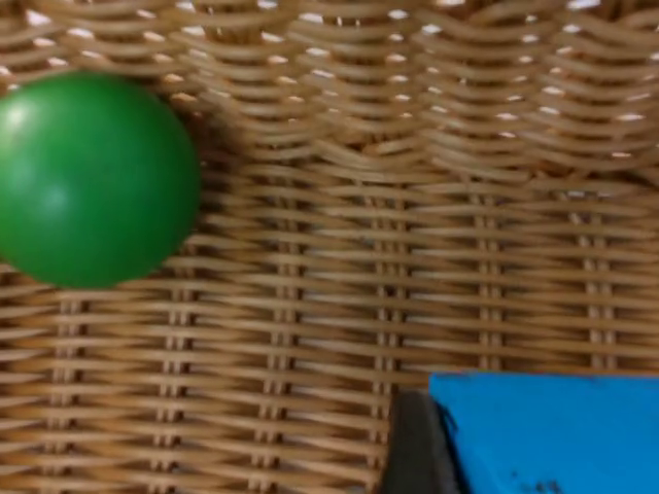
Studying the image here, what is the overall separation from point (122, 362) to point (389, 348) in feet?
0.243

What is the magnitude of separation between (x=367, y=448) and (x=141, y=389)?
6.3 cm

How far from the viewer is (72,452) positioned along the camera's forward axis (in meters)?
0.172

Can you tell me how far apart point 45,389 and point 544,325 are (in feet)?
0.448

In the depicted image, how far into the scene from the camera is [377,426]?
169 millimetres

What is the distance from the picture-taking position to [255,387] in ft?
0.565

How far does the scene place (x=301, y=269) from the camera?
0.576 feet

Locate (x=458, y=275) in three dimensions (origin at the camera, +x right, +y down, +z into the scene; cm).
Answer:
(3.6, 0.3, 17.3)

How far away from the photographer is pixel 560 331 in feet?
0.557

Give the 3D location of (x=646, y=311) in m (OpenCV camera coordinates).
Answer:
(0.085, 0.012, 0.169)

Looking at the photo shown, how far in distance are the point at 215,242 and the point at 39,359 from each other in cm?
5.8

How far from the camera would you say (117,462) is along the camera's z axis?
0.171 meters

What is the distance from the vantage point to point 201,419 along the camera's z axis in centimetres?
17.1

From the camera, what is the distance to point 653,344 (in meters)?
0.168

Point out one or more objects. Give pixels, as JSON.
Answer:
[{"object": "weave", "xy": [257, 232]}]
